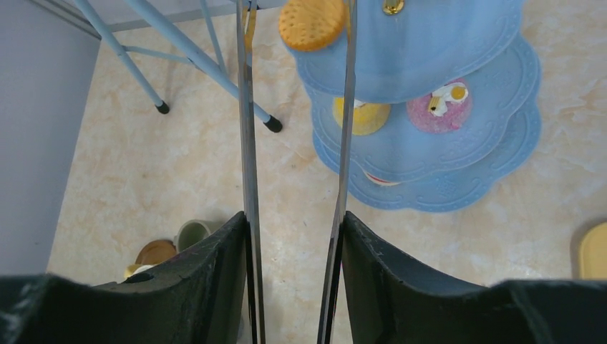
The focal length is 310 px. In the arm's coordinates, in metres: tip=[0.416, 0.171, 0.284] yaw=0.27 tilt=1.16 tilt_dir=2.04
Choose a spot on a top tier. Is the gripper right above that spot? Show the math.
Top tier: pixel (424, 46)
Spot straight below the gripper: (386, 238)
Offset right in the picture ~ 0.065 m
Offset up in the picture ~ 0.106 m
Picture right, in the arm's axes = (cos(yaw), sin(yaw)) = (cos(0.27), sin(0.27)) = (0.964, 0.267)
Picture up, in the arm's axes = (-sin(yaw), cos(yaw)) = (-0.267, 0.964)
Move = offset right * picture right + offset up * picture up = 0.065 * (0.964, 0.267) + 0.106 * (-0.267, 0.964) = (0.034, 0.120) m
New position = tip + move = (0.416, 0.171) + (0.034, 0.120) = (0.450, 0.291) m
Length of the move = sqrt(0.034**2 + 0.120**2) = 0.125 m
Lined up (within 0.02 m)? 0.125 >= 0.02, so no
